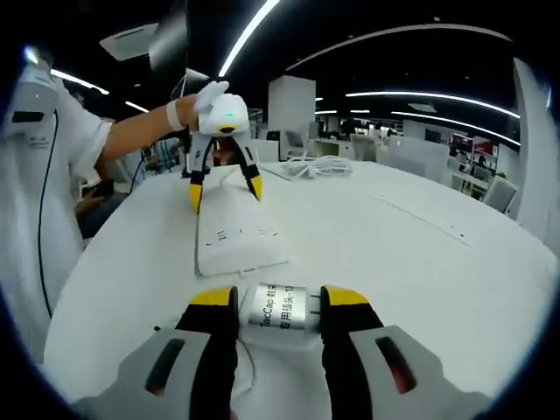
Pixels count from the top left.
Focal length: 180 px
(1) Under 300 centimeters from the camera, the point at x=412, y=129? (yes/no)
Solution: No.
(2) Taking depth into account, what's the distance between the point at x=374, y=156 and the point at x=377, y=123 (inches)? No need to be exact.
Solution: About 140 inches.
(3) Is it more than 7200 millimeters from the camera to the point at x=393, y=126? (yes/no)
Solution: No.
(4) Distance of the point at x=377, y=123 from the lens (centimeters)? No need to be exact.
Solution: About 428 centimeters.
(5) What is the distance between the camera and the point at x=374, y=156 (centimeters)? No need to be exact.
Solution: About 177 centimeters.
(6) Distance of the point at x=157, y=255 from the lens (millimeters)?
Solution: About 177 millimeters.
